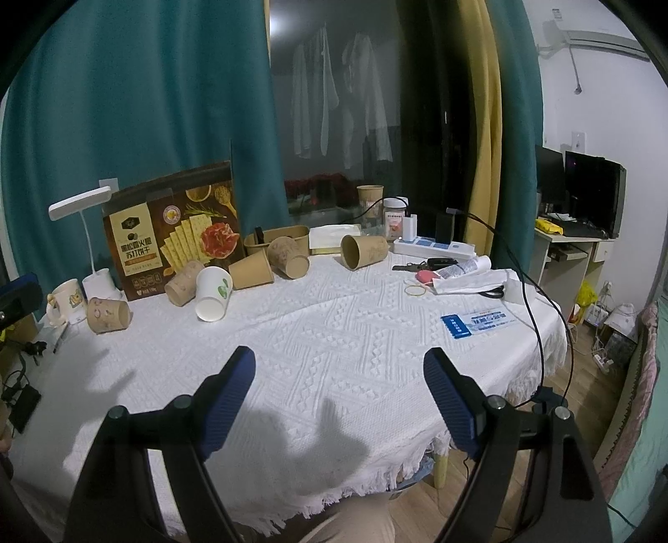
Measured across, the brown paper cup at (x=360, y=251) comes to 62 mm.
From the viewpoint of this photo, the brown paper cup at (x=360, y=251) is 506 mm away.
The maximum extent of the brown paper cup at (x=360, y=251) is roughly 102 mm.
From the look of it, the white paper cup at (x=214, y=281) is 415 mm from the camera.
